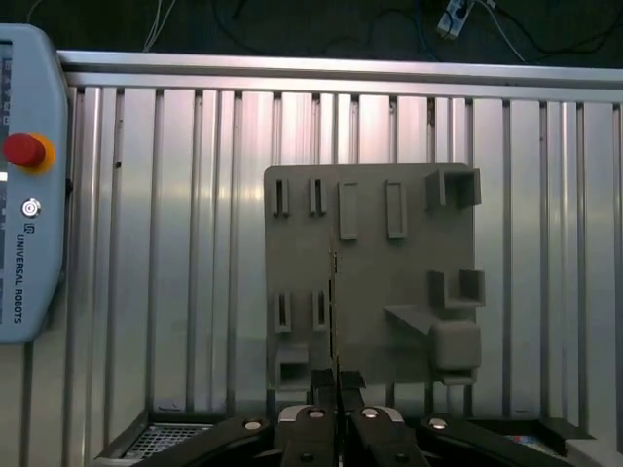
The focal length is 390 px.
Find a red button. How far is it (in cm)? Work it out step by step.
Position in the image: (24, 151)
Edge pixels: (22, 165), (26, 133)
Size in pixels = √((26 − 22)² + (165 − 133)²) = 32 px
Real size ≈ 2.8 cm
Depth = focal length × real size ÷ size in pixels = 390 × 2.8 ÷ 32 = 34.1 cm
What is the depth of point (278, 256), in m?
0.379
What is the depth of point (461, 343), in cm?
24.3
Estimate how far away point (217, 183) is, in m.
0.388
